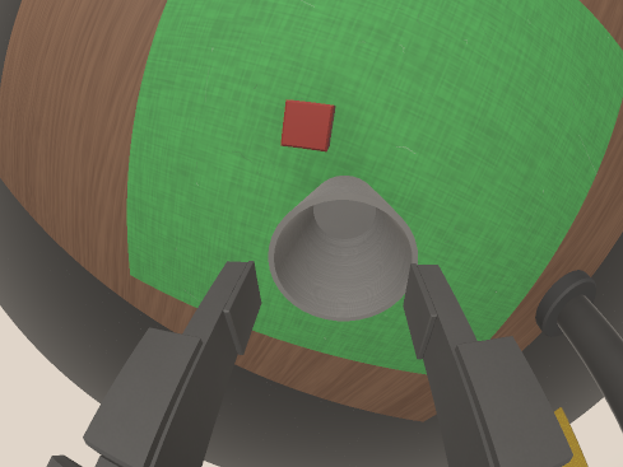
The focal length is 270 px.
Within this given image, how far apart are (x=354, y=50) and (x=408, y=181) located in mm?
103

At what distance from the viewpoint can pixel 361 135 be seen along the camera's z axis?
0.178 m

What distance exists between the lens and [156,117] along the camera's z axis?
18.8 cm

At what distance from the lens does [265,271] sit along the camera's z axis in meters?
0.238

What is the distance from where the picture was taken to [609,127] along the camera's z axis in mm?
128

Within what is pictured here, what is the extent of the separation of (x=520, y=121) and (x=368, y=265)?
0.540 feet

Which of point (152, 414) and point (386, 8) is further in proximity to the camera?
point (386, 8)

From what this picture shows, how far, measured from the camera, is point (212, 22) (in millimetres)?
150

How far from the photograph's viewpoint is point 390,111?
0.549 ft

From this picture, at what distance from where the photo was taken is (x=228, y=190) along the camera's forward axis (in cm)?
20.8

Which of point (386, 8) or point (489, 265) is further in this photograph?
point (489, 265)

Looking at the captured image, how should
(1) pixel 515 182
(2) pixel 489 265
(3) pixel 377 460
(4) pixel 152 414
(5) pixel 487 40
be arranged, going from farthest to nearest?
(3) pixel 377 460
(2) pixel 489 265
(1) pixel 515 182
(5) pixel 487 40
(4) pixel 152 414

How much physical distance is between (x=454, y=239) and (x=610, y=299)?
6.194ft

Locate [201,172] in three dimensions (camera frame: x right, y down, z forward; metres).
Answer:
(-0.090, -0.049, 0.204)

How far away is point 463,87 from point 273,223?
179 mm

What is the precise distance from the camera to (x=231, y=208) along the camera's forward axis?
8.47 inches

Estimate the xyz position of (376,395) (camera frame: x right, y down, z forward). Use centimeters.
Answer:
(8.3, 22.0, 31.3)
